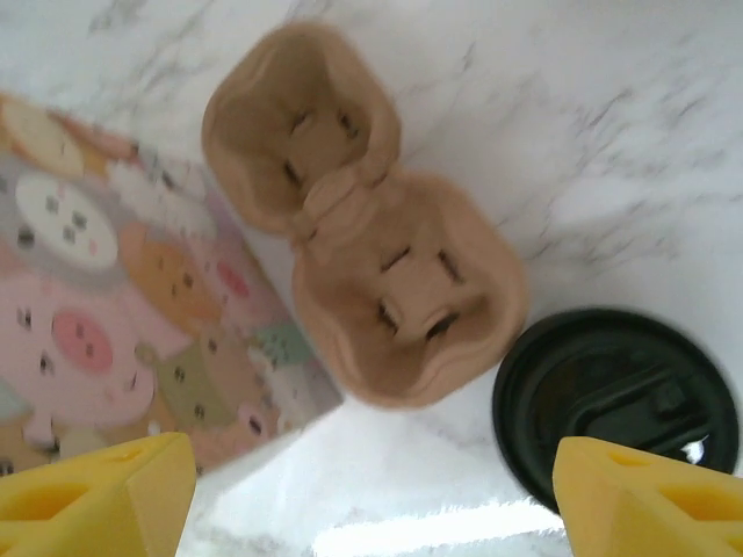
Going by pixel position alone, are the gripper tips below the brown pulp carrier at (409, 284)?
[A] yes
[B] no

[A] yes

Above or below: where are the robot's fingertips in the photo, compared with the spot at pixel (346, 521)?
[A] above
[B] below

[A] above

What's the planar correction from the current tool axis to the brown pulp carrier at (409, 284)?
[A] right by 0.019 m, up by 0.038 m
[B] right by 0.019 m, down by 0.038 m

[B] right by 0.019 m, down by 0.038 m

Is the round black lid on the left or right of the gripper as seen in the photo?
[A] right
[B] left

[A] right

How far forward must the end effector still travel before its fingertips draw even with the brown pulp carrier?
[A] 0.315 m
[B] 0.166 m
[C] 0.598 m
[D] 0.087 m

[B] 0.166 m

